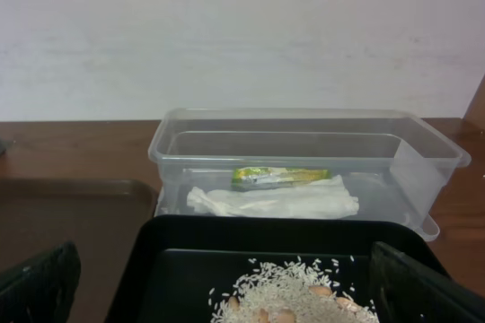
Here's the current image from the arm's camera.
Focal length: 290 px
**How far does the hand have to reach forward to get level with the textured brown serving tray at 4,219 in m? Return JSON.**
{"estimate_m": 0.215}

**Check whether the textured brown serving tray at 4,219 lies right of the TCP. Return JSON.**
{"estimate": false}

